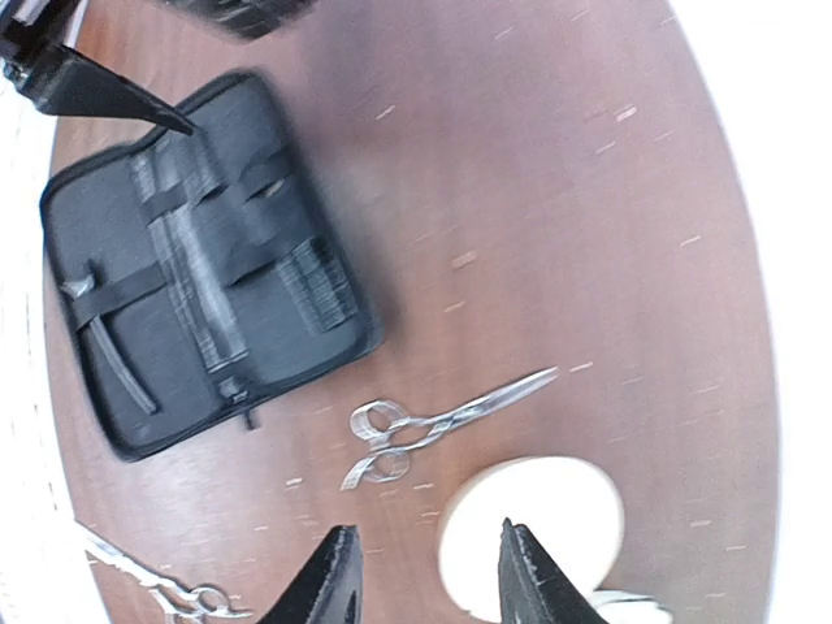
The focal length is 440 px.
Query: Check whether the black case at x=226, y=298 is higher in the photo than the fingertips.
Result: Yes
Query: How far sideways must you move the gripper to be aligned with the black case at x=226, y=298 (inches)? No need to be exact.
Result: Left by 5 inches
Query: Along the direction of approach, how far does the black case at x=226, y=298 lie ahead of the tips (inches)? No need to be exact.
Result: 7 inches
